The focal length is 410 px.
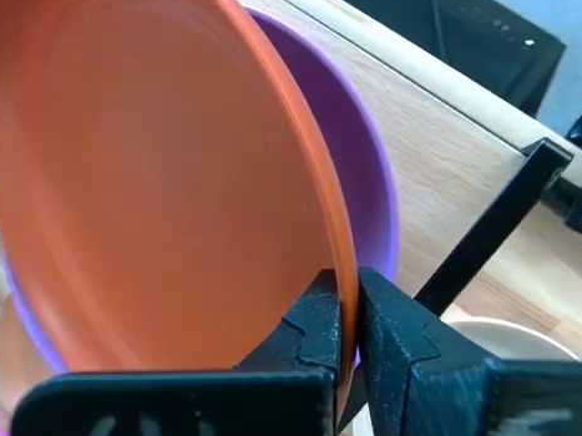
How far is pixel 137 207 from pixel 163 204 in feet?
0.054

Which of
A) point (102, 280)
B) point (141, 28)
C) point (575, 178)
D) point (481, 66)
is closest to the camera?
point (141, 28)

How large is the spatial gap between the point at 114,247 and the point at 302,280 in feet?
0.320

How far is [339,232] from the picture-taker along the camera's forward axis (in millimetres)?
87

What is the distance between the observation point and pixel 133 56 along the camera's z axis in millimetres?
137

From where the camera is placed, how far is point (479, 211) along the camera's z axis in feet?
0.528

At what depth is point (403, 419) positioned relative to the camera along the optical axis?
2.52 inches

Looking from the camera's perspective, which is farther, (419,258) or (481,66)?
(481,66)

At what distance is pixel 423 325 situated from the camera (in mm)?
71

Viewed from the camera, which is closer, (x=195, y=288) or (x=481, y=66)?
(x=195, y=288)

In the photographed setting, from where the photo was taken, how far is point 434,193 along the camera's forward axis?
0.545 feet

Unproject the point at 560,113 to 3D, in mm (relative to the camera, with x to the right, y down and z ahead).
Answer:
(679, -263, 982)

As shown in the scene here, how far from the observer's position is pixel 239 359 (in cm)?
14.6

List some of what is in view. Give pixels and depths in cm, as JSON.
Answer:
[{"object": "purple plate", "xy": [367, 206], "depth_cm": 14.8}]

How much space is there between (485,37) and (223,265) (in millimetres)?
622

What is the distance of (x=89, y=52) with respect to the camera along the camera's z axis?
151 millimetres

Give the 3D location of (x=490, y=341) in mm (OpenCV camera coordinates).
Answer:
(150, 93, 296)

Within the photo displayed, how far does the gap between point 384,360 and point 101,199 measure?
0.145 metres
